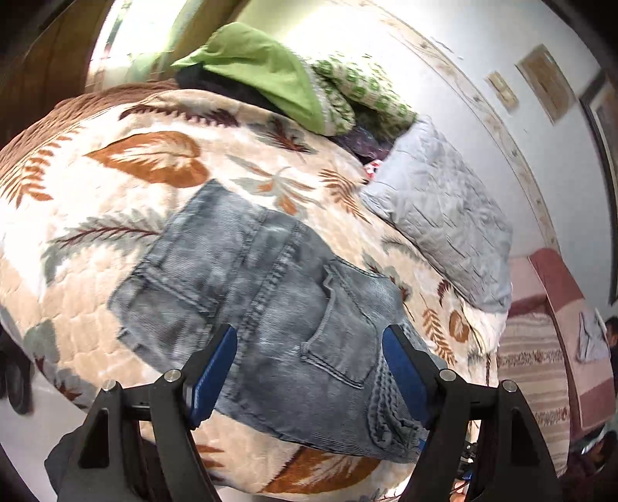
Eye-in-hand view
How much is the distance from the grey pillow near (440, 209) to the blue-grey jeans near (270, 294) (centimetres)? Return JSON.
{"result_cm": 53.4}
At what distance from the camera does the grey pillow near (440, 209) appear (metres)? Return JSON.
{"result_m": 0.531}
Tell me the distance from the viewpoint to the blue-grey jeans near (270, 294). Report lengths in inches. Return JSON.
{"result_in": 7.4}
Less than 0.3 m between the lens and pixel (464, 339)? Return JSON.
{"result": false}
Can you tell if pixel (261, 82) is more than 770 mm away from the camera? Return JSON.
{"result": false}
